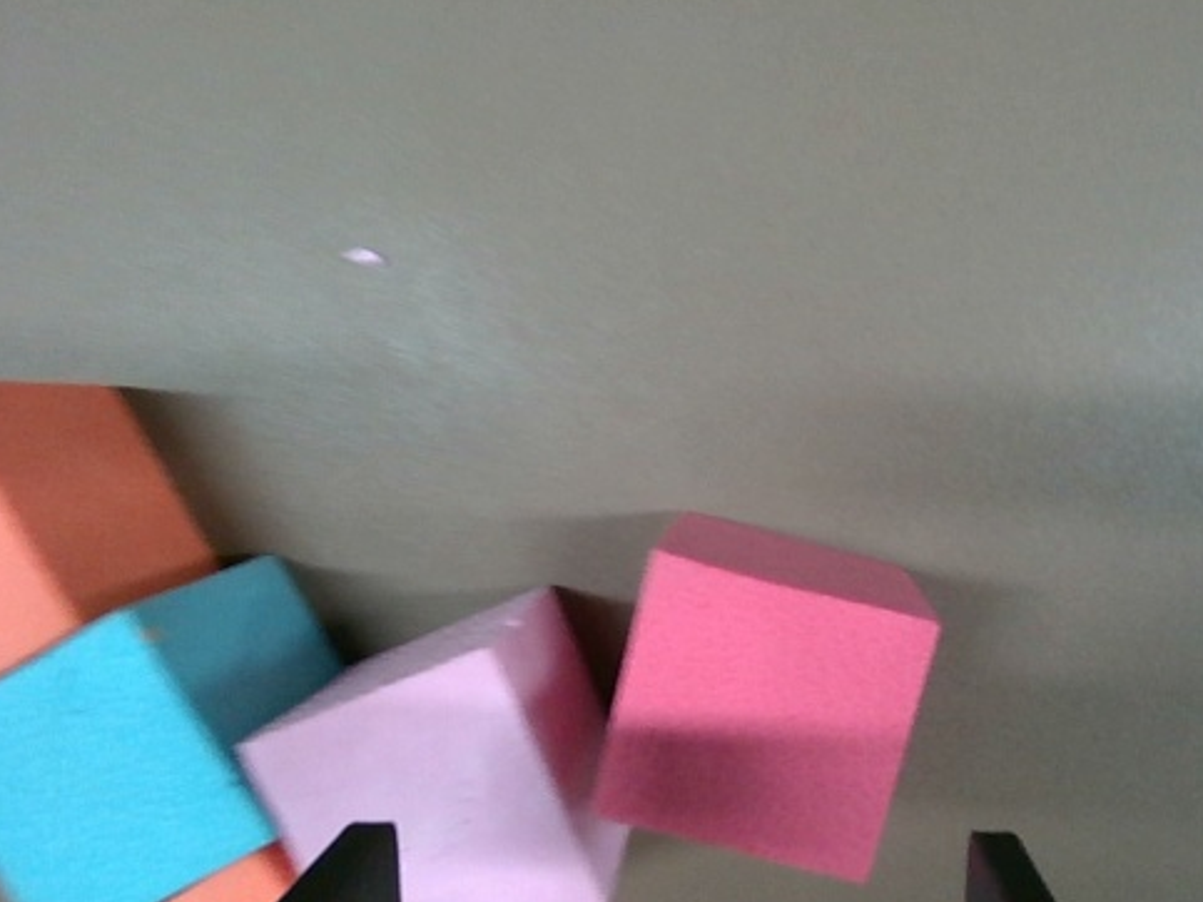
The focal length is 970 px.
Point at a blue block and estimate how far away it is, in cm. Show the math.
Location: (105, 756)
Edges: (83, 631), (216, 870)
Span in the image = sqrt((216 - 83)**2 + (870 - 631)**2) = 274 px
Actual span ~ 5.8 cm
Depth = focal length * actual span / span in the image = 970 * 5.8 / 274 = 20.5 cm
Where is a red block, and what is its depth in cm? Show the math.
Location: (775, 693)
Edges: (627, 658), (911, 734)
Span in the image = sqrt((911 - 627)**2 + (734 - 658)**2) = 294 px
Actual span ~ 6.1 cm
Depth = focal length * actual span / span in the image = 970 * 6.1 / 294 = 20.1 cm
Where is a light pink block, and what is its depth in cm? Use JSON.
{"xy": [439, 781], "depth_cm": 20.4}
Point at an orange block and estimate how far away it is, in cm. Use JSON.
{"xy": [41, 519], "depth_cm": 20.9}
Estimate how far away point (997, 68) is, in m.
0.238
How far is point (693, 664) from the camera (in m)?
0.199
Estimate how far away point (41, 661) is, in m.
0.202
